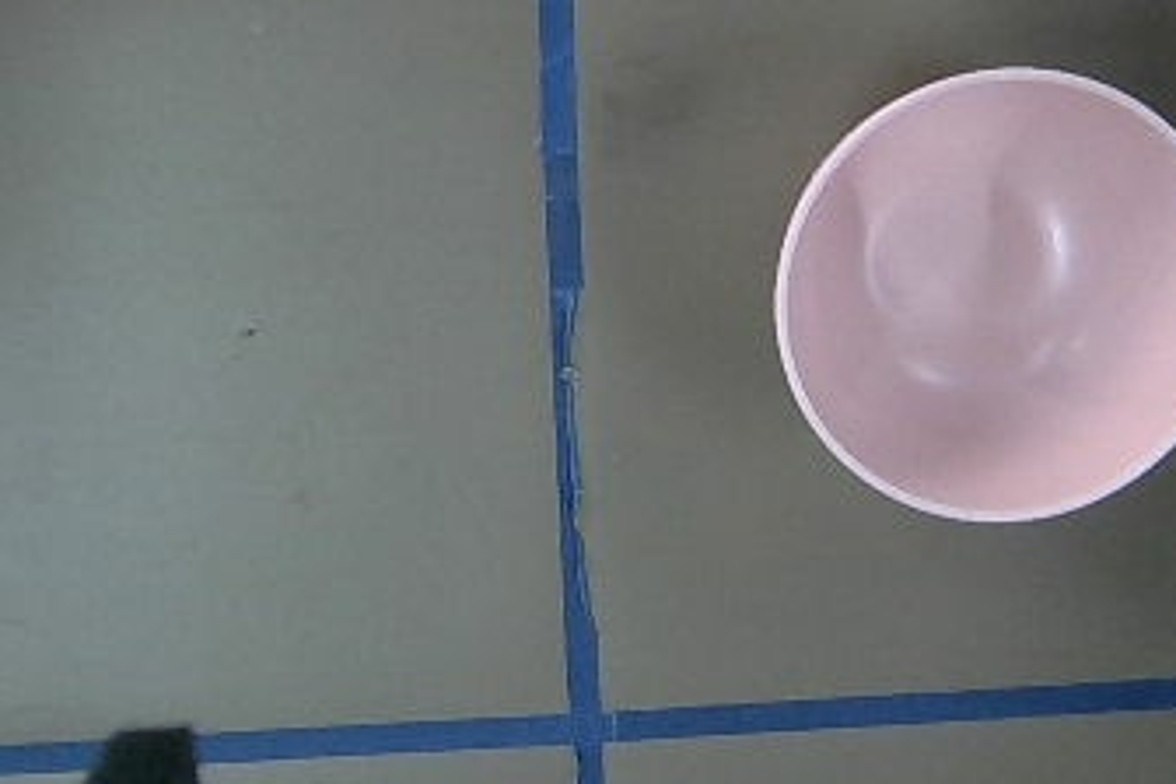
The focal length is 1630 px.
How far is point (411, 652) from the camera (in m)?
0.48
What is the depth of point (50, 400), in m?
0.47
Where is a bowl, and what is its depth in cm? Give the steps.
Position in the image: (1013, 264)
Endpoints: (1006, 68), (1006, 519)
Size in the image = 519 − 68 = 451 px
Actual size ≈ 11.8 cm
Distance = focal length × actual size / size in the image = 1630 × 11.8 / 451 = 42.6 cm
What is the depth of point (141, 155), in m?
0.46
